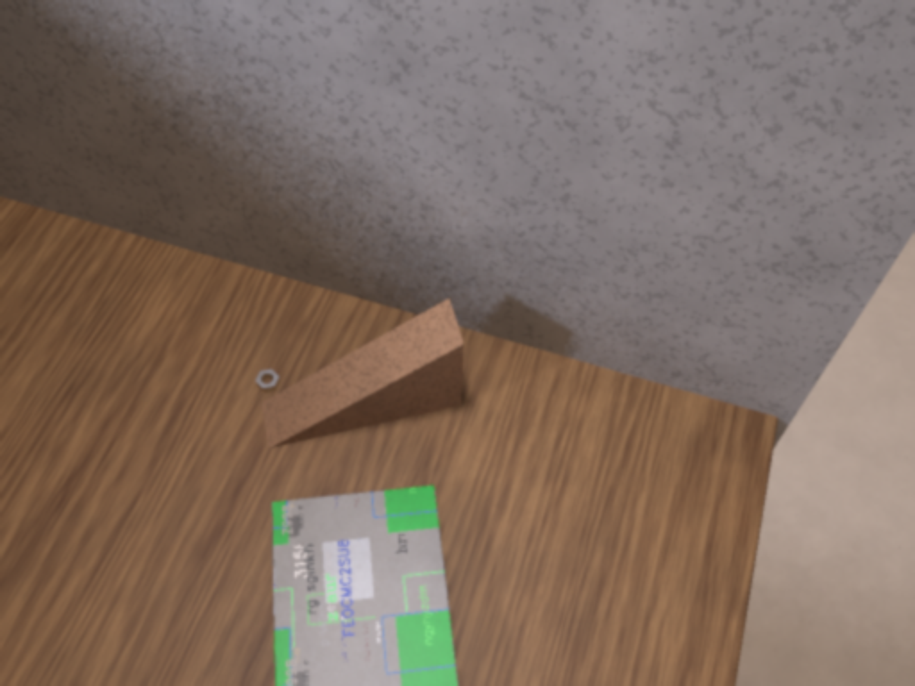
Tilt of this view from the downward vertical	34 degrees
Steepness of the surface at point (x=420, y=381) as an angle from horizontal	90 degrees
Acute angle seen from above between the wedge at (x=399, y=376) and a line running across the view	15 degrees
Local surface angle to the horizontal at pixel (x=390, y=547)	0 degrees
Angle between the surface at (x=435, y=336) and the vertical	60 degrees
